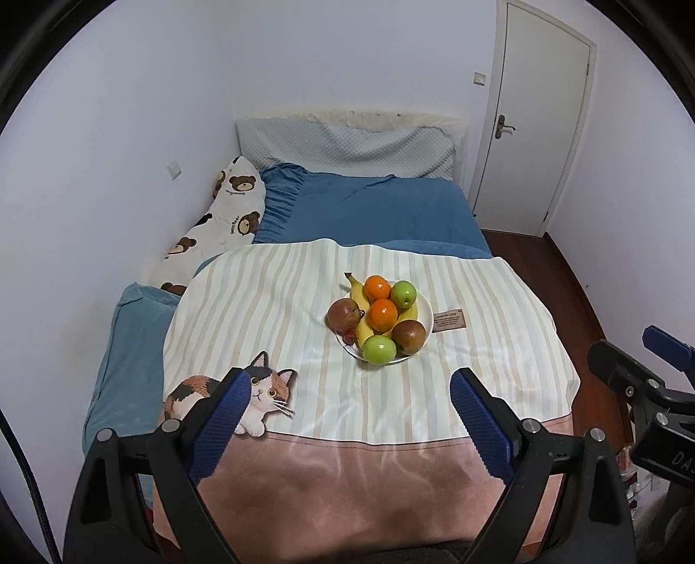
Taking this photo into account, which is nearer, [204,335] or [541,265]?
[204,335]

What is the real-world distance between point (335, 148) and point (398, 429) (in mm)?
1641

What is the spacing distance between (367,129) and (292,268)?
4.300 feet

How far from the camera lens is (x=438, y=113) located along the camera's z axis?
135.6cm

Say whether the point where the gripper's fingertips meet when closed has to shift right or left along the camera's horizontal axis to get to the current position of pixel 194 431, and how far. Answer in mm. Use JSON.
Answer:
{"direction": "left", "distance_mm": 50}

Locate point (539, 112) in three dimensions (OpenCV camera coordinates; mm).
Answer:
(1318, -1259, 1163)

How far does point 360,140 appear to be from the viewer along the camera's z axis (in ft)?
4.908

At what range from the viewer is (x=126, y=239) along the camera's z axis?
748 millimetres

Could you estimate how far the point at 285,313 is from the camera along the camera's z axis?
0.534 m

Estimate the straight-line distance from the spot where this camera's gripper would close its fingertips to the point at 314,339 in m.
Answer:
0.386

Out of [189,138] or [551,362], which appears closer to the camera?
[551,362]

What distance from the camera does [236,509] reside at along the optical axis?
0.976ft

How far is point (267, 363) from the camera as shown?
46.1cm

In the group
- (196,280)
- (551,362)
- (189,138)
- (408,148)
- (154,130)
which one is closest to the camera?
(551,362)

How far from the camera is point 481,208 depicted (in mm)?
1872

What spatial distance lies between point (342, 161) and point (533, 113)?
143.2cm

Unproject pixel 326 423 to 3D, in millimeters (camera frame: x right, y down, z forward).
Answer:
(-37, 215, 406)

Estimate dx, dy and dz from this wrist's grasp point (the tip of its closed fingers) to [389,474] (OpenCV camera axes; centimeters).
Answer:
(6.4, 25.1, 21.8)

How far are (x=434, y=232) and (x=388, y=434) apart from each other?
105.0cm

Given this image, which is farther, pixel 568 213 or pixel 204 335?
pixel 568 213

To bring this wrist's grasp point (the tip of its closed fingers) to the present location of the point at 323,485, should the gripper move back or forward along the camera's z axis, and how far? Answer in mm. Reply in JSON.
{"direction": "forward", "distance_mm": 207}

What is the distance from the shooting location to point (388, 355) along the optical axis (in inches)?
18.00

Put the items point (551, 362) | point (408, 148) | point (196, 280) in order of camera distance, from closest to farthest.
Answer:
1. point (551, 362)
2. point (196, 280)
3. point (408, 148)

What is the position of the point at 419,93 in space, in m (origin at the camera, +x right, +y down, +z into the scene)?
(0.437, -1.241, 1.266)

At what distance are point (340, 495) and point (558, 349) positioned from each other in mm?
502

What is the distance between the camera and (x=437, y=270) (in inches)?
24.87

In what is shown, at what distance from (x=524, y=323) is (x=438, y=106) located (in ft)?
4.997
